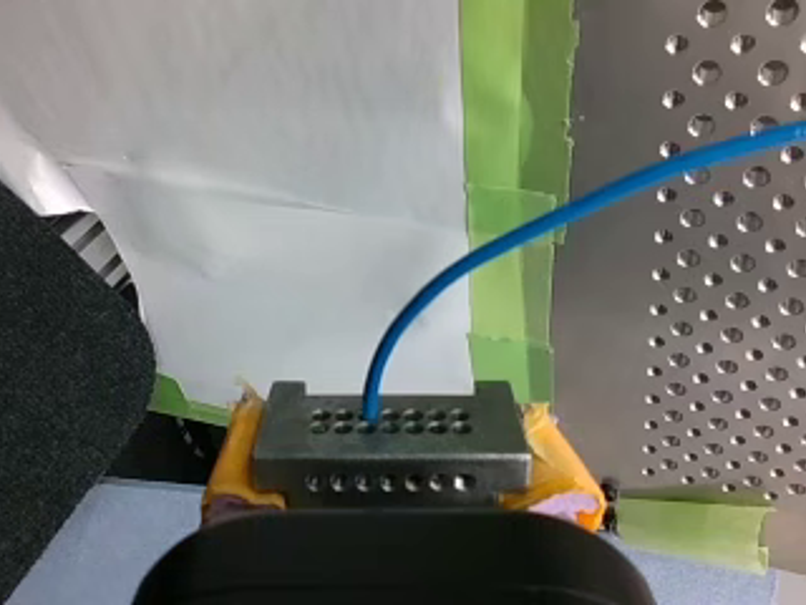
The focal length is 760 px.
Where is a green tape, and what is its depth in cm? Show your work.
Location: (703, 533)
Endpoints: (618, 529), (761, 540)
Apparent size = sqrt((761 - 618)^2 + (540 - 529)^2) = 143 px
Real size: about 7.6 cm
Depth = focal length * real size / apparent size = 760 * 7.6 / 143 = 40.4 cm
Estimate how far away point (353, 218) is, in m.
0.373
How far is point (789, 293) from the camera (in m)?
0.302
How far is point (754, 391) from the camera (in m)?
0.344
